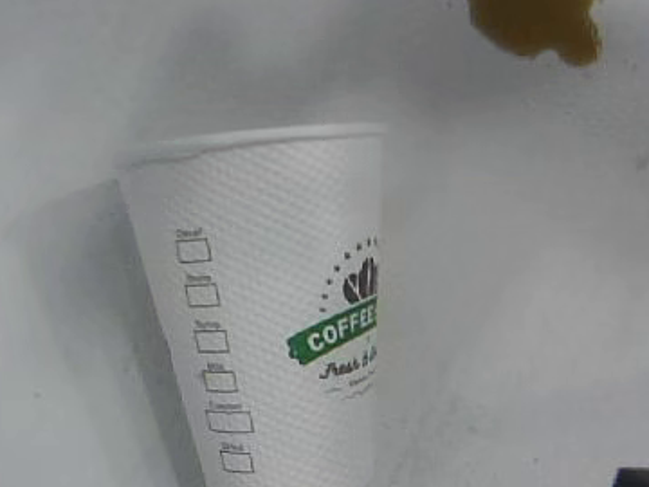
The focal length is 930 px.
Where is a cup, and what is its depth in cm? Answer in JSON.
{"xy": [256, 224], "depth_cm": 26.1}
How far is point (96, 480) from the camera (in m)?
0.369
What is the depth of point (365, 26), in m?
0.325
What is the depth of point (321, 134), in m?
0.259
